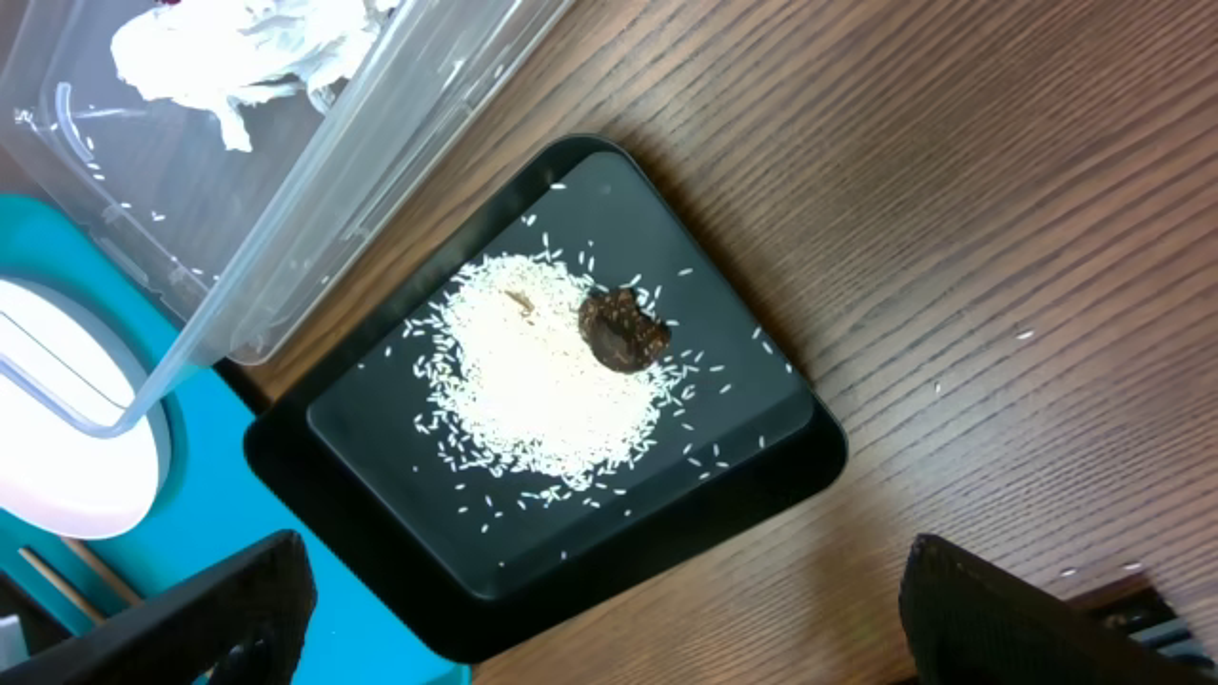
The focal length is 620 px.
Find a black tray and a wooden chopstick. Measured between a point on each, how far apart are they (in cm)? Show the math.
Black tray: at (480, 588), depth ≈ 38.5 cm
Wooden chopstick: at (69, 592), depth ≈ 47.5 cm
Difference in the image plane ≈ 34.0 cm
Depth difference = 47.5 - 38.5 = 9.0 cm
Straight-line distance = sqrt(difference in the image plane^2 + depth difference^2) = sqrt(34.0^2 + 9.0^2) = 35.2 cm
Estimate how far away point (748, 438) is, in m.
0.31
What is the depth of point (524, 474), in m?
0.35
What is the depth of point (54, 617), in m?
0.50
